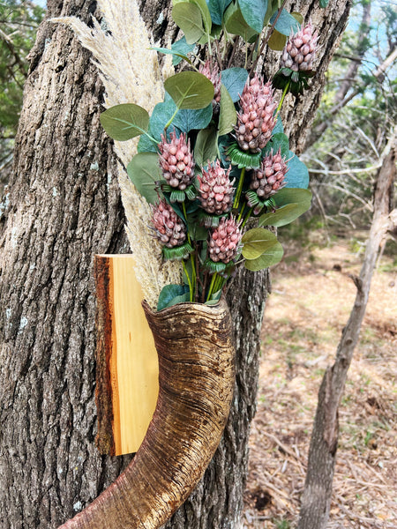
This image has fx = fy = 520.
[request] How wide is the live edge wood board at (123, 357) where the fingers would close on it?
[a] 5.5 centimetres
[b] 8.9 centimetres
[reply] [b]
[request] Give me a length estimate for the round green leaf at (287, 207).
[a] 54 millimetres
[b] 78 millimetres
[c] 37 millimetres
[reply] [b]
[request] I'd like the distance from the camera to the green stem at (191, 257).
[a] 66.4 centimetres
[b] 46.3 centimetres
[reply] [a]
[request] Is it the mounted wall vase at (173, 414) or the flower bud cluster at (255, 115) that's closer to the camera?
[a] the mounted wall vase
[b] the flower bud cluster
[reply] [b]
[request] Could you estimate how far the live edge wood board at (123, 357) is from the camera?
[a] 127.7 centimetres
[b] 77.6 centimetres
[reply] [b]
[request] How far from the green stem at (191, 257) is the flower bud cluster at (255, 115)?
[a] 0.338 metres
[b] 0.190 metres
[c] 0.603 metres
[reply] [b]
